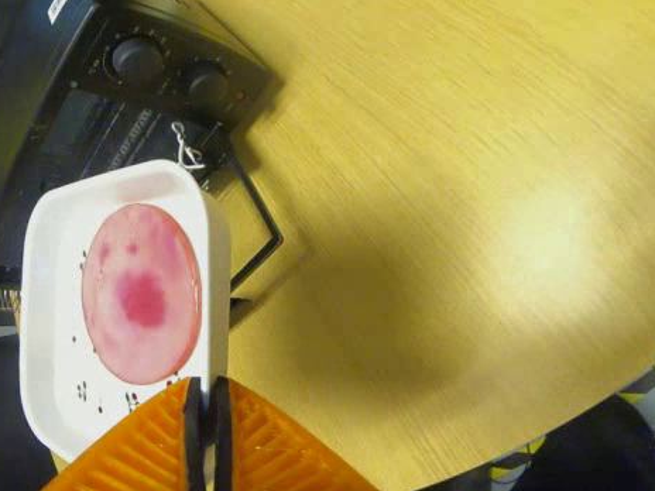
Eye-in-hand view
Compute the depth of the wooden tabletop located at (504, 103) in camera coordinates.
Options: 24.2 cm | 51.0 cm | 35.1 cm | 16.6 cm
24.2 cm
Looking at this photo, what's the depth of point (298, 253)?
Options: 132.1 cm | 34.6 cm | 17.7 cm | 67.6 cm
34.6 cm
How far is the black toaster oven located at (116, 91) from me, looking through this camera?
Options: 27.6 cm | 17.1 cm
27.6 cm
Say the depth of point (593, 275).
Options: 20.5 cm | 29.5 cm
20.5 cm
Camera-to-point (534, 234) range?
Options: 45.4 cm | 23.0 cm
23.0 cm
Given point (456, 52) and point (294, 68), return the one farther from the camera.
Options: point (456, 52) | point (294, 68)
point (294, 68)
